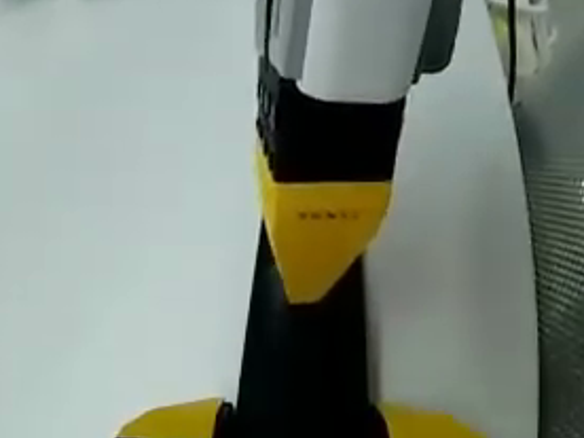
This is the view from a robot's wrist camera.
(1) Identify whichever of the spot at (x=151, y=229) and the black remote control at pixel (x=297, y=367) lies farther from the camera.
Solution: the spot at (x=151, y=229)
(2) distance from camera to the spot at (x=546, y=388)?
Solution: about 132 mm
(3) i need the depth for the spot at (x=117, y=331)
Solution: about 151 mm
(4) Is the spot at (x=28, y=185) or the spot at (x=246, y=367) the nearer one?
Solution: the spot at (x=246, y=367)
